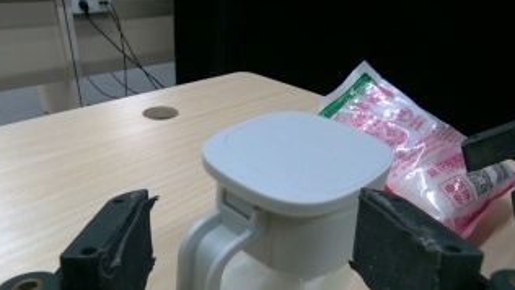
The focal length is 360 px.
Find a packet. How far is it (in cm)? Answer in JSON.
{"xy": [453, 193], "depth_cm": 27.8}
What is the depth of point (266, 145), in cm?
16.7
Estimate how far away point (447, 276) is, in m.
0.07
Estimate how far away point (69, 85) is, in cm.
158.4
